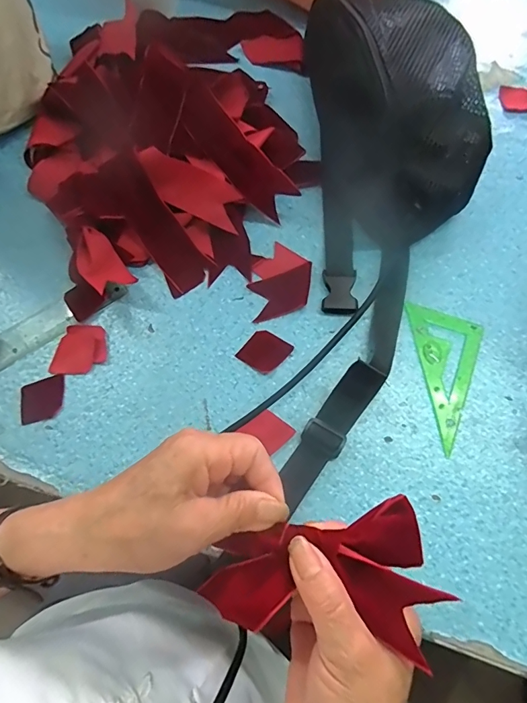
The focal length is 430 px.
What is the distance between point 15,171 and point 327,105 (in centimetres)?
31.0

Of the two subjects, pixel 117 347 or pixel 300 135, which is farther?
pixel 300 135

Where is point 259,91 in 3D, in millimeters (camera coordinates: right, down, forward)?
(-4, -265, 439)

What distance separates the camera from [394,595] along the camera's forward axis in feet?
0.734

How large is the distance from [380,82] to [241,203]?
14.7 centimetres

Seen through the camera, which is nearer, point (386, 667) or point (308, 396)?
point (386, 667)

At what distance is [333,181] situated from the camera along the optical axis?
402 millimetres

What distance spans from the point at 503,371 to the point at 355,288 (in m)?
0.136

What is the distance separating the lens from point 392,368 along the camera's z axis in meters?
0.347

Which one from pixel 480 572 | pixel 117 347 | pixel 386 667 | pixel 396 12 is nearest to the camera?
pixel 386 667

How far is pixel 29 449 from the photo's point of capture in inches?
13.07

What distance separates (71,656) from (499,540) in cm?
28.1

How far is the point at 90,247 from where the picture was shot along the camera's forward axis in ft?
1.175

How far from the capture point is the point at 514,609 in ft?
0.951

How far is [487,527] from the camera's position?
0.307 metres

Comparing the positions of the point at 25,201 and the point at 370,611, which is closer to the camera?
the point at 370,611

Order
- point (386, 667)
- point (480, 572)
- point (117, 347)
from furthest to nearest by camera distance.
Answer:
point (117, 347)
point (480, 572)
point (386, 667)

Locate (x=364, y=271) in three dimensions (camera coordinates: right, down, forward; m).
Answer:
(0.088, -0.070, 0.377)

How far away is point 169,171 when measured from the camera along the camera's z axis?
0.358m

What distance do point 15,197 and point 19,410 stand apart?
215 millimetres

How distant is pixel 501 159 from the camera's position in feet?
1.367

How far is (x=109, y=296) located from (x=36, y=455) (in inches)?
5.54

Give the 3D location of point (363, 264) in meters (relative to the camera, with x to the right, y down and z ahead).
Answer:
(0.088, -0.077, 0.379)
